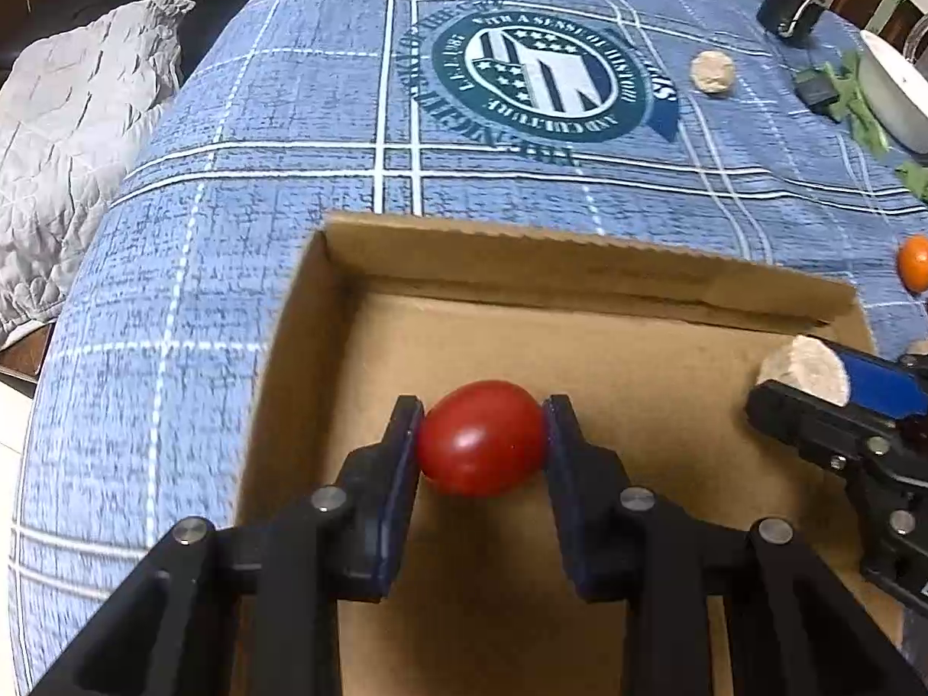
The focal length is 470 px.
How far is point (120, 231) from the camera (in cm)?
14.4
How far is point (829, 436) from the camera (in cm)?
10.1
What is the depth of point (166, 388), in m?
0.120
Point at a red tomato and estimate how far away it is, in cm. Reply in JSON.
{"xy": [480, 441], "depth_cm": 9.7}
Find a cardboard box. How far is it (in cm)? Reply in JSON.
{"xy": [480, 655], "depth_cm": 10.1}
